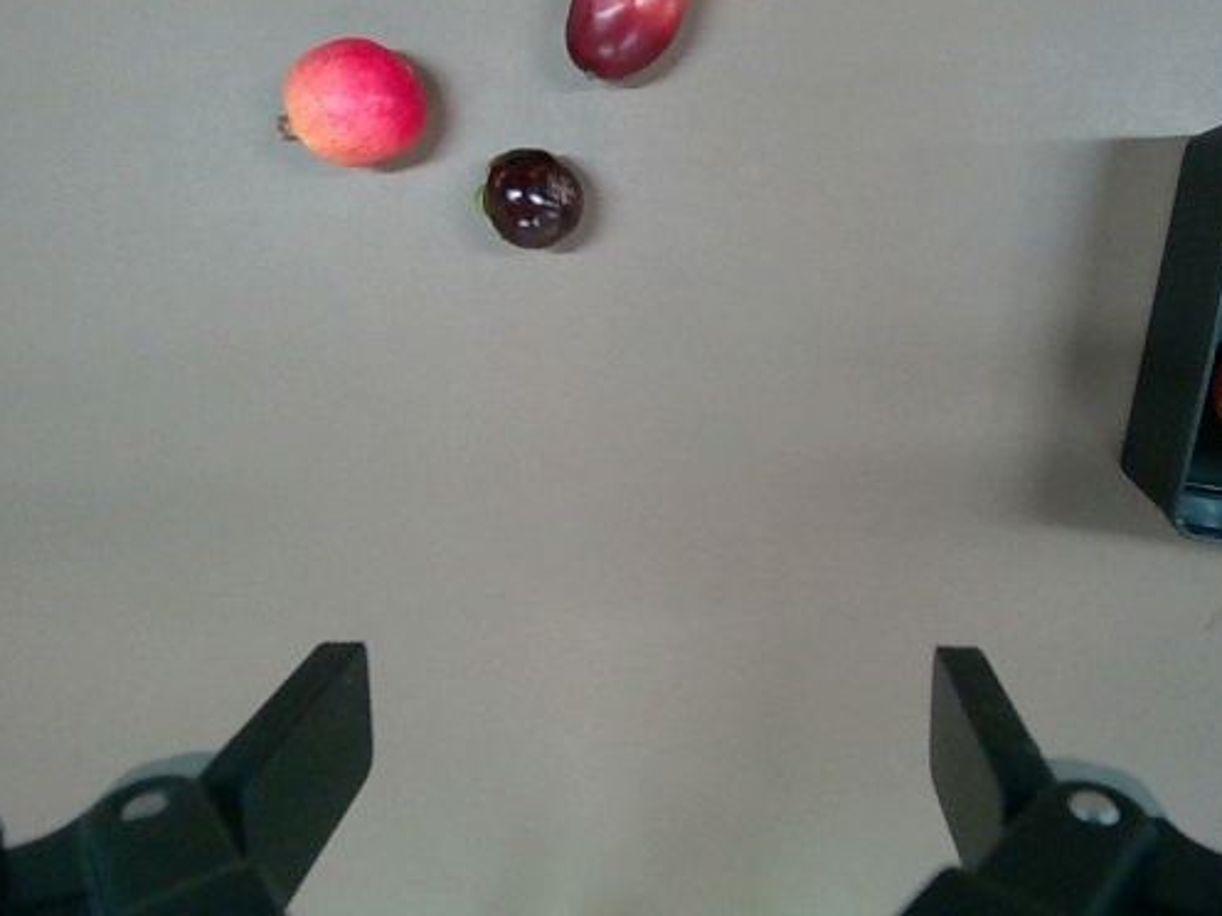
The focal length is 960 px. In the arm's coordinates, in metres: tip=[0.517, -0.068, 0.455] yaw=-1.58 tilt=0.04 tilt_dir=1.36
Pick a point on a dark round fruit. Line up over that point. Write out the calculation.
Dark round fruit: pixel (530, 195)
Where the gripper would land: (725, 374)
Gap right in the picture ≈ -0.111 m
Gap up in the picture ≈ 0.114 m
Picture right, in the arm's axes = (cos(yaw), sin(yaw)) = (cos(-1.58), sin(-1.58)) = (-0.009, -1.000)
Picture up, in the arm's axes = (-sin(yaw), cos(yaw)) = (1.000, -0.009)
Move = gap right · picture right + gap up · picture up = -0.111 · (-0.009, -1.000) + 0.114 · (1.000, -0.009) = (0.115, 0.110) m
Goal = tip + move = (0.517, -0.068) + (0.115, 0.110) = (0.632, 0.042) m
Distance to move = √(0.115² + 0.110²) = 0.159 m
Already lined up (within 0.02 m)? 0.159 ≥ 0.02, so no
